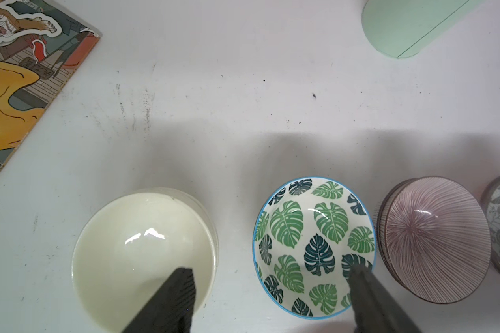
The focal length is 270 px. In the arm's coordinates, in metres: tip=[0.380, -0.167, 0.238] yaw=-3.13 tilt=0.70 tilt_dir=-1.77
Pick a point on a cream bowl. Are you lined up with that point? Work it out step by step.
Cream bowl: at (144, 252)
Spot straight below the gripper: (240, 217)
Error right in the image ≈ -0.094 m
Error up in the image ≈ -0.025 m
Image right, in the arm's axes = (cos(yaw), sin(yaw)) = (cos(-3.13), sin(-3.13)) = (-1.000, -0.012)
Image up, in the arm's axes = (-sin(yaw), cos(yaw)) = (0.012, -1.000)
Move = error right × image right + error up × image up = -0.094 × (-1.000, -0.012) + (-0.025) × (0.012, -1.000) = (0.094, 0.026) m
New position = tip + move = (0.380, -0.167) + (0.094, 0.026) = (0.474, -0.141) m
Distance to move = √(0.094² + 0.026²) = 0.098 m
Lined up (within 0.02 m)? 0.098 ≥ 0.02, so no
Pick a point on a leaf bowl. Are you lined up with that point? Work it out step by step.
Leaf bowl: at (313, 244)
Spot straight below the gripper: (240, 217)
Error right in the image ≈ 0.080 m
Error up in the image ≈ -0.026 m
Image right, in the arm's axes = (cos(yaw), sin(yaw)) = (cos(-3.13), sin(-3.13)) = (-1.000, -0.012)
Image up, in the arm's axes = (-sin(yaw), cos(yaw)) = (0.012, -1.000)
Move = error right × image right + error up × image up = 0.080 × (-1.000, -0.012) + (-0.026) × (0.012, -1.000) = (-0.080, 0.025) m
New position = tip + move = (0.380, -0.167) + (-0.080, 0.025) = (0.300, -0.142) m
Distance to move = √((-0.080)² + 0.025²) = 0.084 m
Lined up (within 0.02 m)? 0.084 ≥ 0.02, so no
